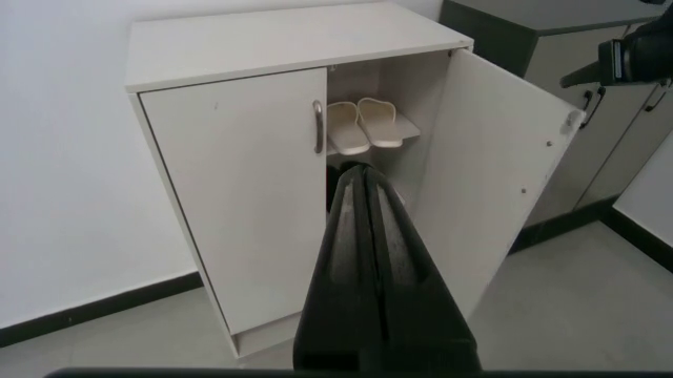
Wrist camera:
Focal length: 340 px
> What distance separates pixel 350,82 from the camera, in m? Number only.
0.801
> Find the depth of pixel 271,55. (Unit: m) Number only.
0.456
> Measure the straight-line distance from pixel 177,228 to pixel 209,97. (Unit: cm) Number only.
54.7
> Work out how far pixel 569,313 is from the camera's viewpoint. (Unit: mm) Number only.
1037
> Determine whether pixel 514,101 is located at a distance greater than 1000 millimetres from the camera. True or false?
False
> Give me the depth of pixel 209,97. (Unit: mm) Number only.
419
